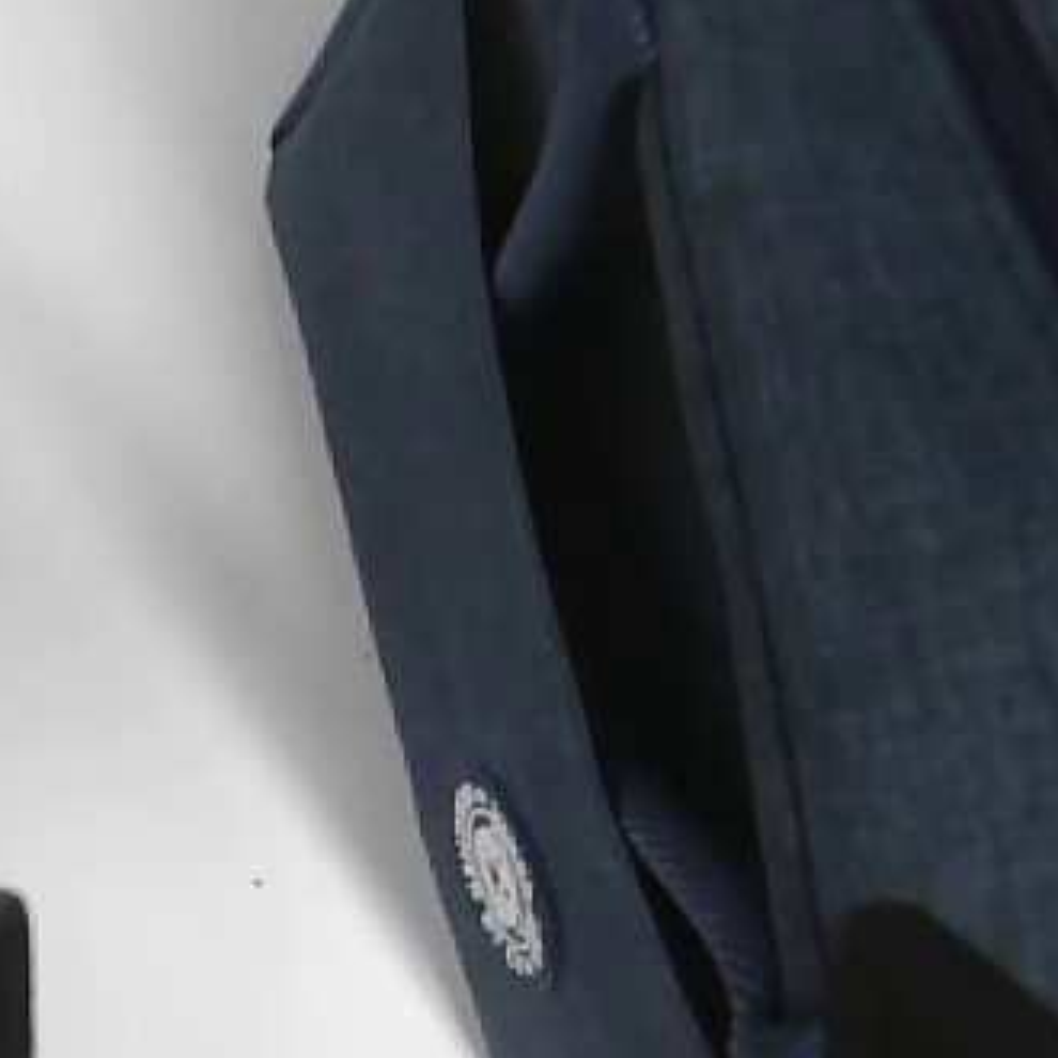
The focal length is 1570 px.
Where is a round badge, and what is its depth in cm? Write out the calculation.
Location: (504, 880)
Edges: (462, 783), (536, 978)
Apparent size = √((536 - 462)² + (978 - 783)²) = 209 px
Physical size ≈ 2.9 cm
Depth = focal length · physical size / apparent size = 1570 · 2.9 / 209 = 21.8 cm
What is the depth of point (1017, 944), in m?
0.126
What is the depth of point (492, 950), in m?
0.234
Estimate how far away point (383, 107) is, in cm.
21.6
